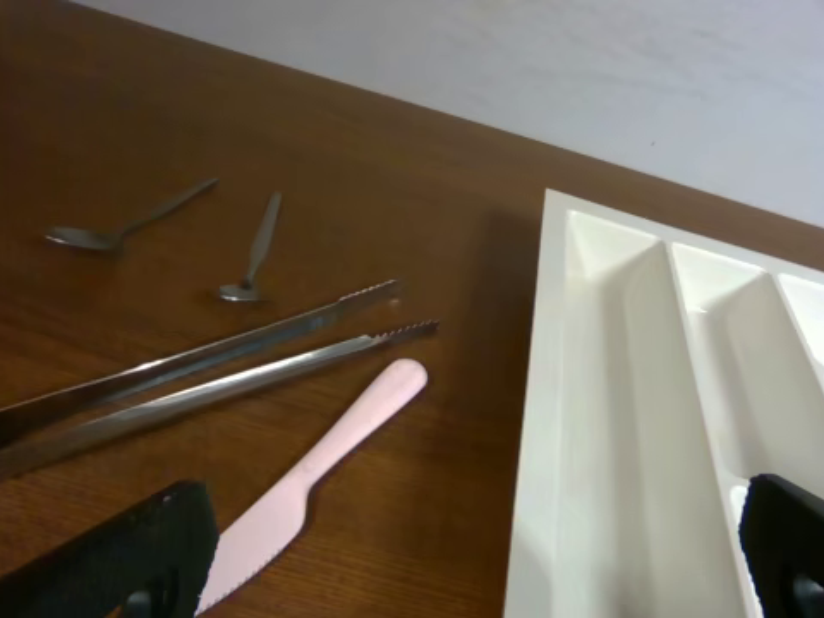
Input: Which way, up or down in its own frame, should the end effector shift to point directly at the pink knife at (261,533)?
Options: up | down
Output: down
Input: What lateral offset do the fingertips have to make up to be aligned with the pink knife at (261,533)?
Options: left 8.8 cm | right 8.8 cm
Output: left 8.8 cm
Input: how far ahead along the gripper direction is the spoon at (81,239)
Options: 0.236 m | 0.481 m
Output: 0.236 m
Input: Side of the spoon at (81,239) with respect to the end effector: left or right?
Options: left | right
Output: left
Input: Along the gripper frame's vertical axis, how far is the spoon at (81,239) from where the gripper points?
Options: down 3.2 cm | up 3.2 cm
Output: down 3.2 cm
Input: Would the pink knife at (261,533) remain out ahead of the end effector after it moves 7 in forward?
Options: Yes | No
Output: No
